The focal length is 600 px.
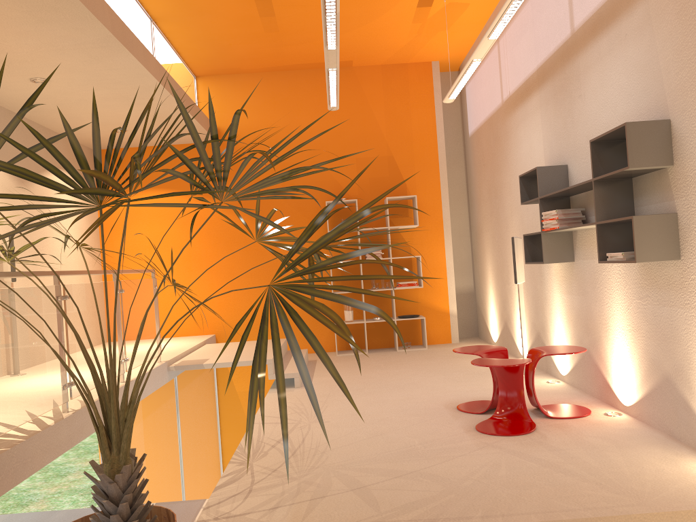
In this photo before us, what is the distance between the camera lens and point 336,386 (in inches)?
229

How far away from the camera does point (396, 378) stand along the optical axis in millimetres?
5970

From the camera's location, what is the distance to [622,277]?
4.07 meters

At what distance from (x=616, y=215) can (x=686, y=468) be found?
1.56 m

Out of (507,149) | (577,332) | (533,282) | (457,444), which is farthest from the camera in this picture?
(507,149)

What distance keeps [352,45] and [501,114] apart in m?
2.08

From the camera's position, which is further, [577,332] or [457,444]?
[577,332]

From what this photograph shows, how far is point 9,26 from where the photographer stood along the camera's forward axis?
413cm

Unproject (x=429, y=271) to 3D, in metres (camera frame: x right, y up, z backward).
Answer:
(1.10, -0.14, -8.20)

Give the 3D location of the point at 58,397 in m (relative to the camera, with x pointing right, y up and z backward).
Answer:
(-1.76, -0.83, -3.66)

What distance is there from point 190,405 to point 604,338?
14.6ft

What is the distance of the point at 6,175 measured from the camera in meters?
5.91

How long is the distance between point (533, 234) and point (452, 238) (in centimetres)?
364

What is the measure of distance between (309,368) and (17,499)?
400 cm

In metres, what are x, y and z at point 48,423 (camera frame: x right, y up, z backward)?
(-1.76, -0.96, -3.54)

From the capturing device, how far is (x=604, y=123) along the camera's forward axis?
4.18 metres

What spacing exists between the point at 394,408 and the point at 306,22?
4297 mm

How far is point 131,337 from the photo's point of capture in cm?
500

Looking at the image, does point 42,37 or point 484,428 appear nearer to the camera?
point 484,428

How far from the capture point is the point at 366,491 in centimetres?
307

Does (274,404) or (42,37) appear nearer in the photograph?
(42,37)

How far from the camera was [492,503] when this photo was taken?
281 cm

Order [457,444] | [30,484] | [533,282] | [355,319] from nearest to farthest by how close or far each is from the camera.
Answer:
[30,484]
[457,444]
[533,282]
[355,319]
